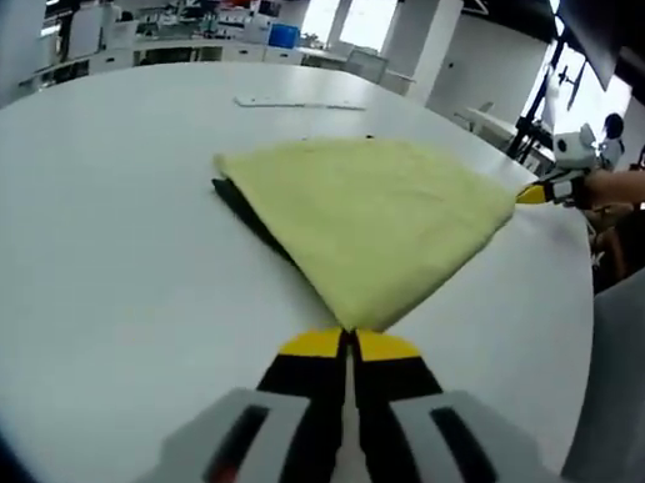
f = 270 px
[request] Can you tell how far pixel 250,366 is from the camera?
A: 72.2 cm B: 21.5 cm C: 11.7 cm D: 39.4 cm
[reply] C
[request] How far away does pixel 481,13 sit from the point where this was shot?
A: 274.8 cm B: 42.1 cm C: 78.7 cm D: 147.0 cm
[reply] A
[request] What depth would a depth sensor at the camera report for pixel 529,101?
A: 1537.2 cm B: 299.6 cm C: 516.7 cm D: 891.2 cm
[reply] B
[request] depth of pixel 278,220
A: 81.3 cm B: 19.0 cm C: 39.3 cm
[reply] B
